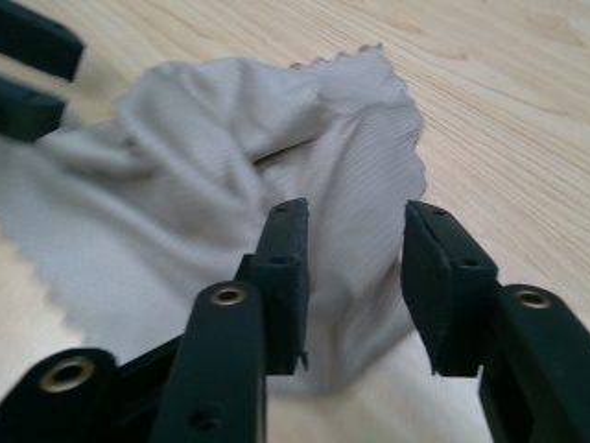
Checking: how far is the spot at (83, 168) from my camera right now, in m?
0.189 m.

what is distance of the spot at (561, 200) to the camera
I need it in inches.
It's 7.1 in away.

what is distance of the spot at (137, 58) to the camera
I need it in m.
The spot at (137, 58) sits about 0.235 m away.

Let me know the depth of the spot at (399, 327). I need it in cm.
Approximately 15.3 cm.

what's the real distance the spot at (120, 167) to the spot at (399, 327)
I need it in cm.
My estimate is 13.7 cm.

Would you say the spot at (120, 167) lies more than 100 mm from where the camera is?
Yes.

